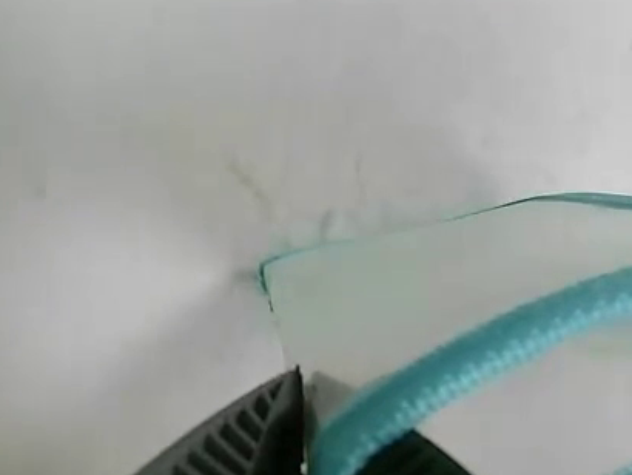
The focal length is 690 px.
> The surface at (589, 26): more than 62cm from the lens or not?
no
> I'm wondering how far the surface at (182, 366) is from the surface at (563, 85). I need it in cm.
approx 21.1cm
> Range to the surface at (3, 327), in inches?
Roughly 11.8in.
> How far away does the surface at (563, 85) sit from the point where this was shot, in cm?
I'd say 31.6cm.
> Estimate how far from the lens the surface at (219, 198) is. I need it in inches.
The surface at (219, 198) sits about 12.1in away.
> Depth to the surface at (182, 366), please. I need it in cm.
The camera is 29.6cm from the surface at (182, 366).
